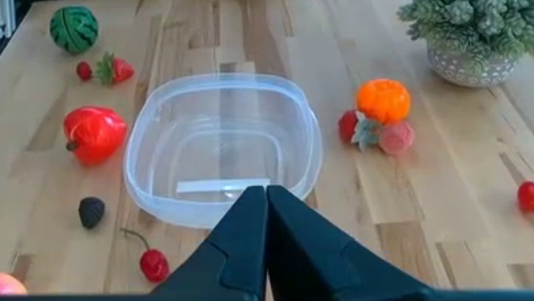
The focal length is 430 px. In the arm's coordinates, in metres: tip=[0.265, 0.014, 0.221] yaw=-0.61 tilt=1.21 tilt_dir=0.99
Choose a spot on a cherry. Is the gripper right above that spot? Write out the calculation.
Cherry: pixel (154, 265)
Where the gripper would land: below the image
Offset right in the image ≈ -0.090 m
Offset up in the image ≈ 0.116 m
Image right, in the arm's axes = (cos(yaw), sin(yaw)) = (cos(-0.61), sin(-0.61)) = (0.820, -0.573)
Image up, in the arm's axes = (-sin(yaw), cos(yaw)) = (0.573, 0.820)
Move = offset right · image right + offset up · image up = -0.090 · (0.820, -0.573) + 0.116 · (0.573, 0.820) = (-0.007, 0.147) m
New position = tip + move = (0.265, 0.014) + (-0.007, 0.147) = (0.258, 0.161) m
Distance to move = √((-0.007)² + 0.147²) = 0.147 m
Lined up (within 0.02 m)? 0.147 ≥ 0.02, so no
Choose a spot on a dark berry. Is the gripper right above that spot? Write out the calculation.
Dark berry: pixel (90, 210)
Where the gripper would land: below the image
Offset right in the image ≈ -0.155 m
Offset up in the image ≈ 0.173 m
Image right, in the arm's axes = (cos(yaw), sin(yaw)) = (cos(-0.61), sin(-0.61)) = (0.820, -0.573)
Image up, in the arm's axes = (-sin(yaw), cos(yaw)) = (0.573, 0.820)
Move = offset right · image right + offset up · image up = -0.155 · (0.820, -0.573) + 0.173 · (0.573, 0.820) = (-0.028, 0.231) m
New position = tip + move = (0.265, 0.014) + (-0.028, 0.231) = (0.237, 0.245) m
Distance to move = √((-0.028)² + 0.231²) = 0.233 m
Lined up (within 0.02 m)? 0.233 ≥ 0.02, so no
